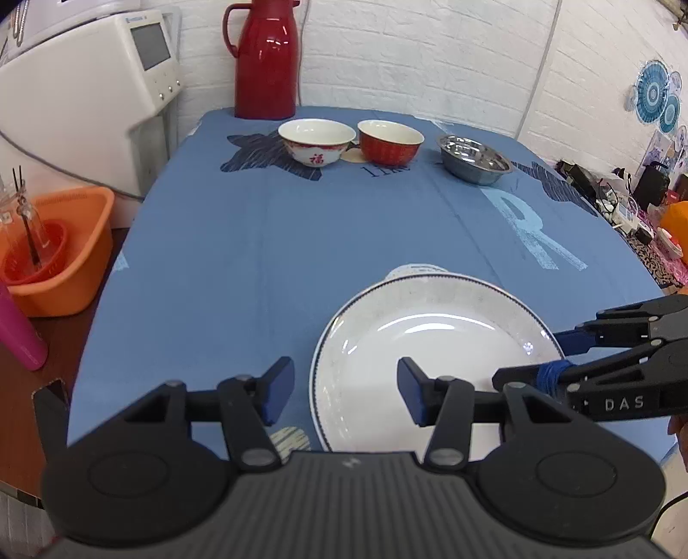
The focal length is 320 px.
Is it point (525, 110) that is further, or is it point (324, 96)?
point (525, 110)

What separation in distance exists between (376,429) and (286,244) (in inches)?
8.26

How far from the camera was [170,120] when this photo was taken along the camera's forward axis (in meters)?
0.610

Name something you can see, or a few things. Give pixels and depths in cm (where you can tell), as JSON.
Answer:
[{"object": "orange basin", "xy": [64, 275]}, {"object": "steel bowl", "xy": [475, 159]}, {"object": "red bowl", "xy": [389, 146], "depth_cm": 43.4}, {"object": "blue table", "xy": [344, 232], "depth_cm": 35.1}, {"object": "white bowl", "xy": [316, 146], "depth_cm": 39.4}]

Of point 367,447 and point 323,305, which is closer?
point 367,447

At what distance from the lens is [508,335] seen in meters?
0.217

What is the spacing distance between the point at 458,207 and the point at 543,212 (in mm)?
196

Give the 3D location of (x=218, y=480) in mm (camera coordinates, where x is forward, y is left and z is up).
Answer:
(49, 26, -37)

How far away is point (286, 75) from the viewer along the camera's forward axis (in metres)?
0.540

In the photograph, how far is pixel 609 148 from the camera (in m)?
0.899

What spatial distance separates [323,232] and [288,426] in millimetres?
210

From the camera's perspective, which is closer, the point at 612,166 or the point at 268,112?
the point at 268,112

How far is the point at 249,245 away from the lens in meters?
0.313

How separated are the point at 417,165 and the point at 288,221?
273mm

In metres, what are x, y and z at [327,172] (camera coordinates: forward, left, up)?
(0.441, 0.042, 0.165)

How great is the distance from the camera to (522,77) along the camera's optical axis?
2.249 feet

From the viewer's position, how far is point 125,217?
0.543 metres

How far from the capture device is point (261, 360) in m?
0.230
